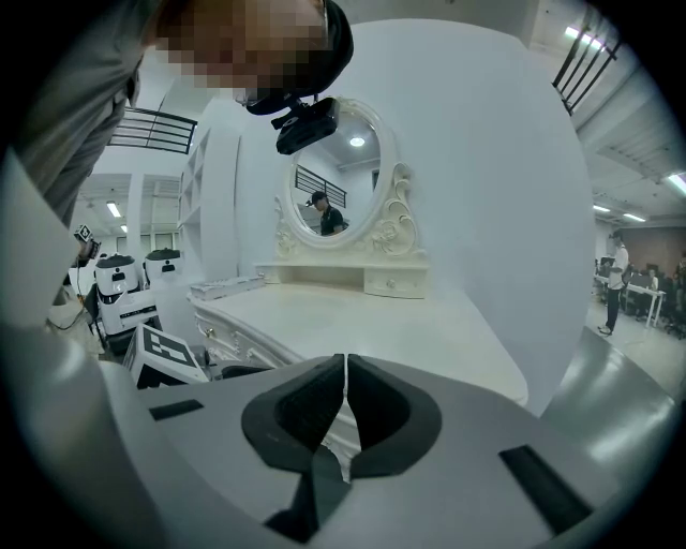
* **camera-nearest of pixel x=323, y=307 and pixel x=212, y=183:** pixel x=323, y=307
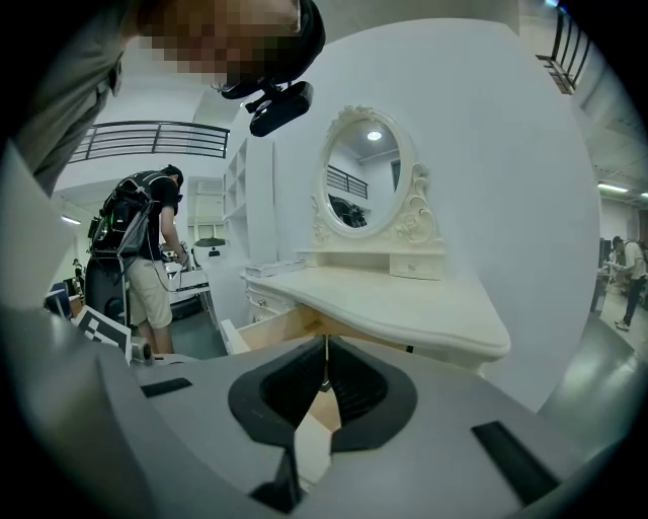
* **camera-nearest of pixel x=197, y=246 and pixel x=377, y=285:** pixel x=377, y=285
